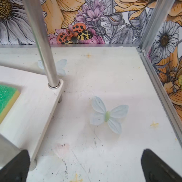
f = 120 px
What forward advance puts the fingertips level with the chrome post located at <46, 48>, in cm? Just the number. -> 16
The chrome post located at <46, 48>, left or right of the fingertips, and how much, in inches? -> left by 3
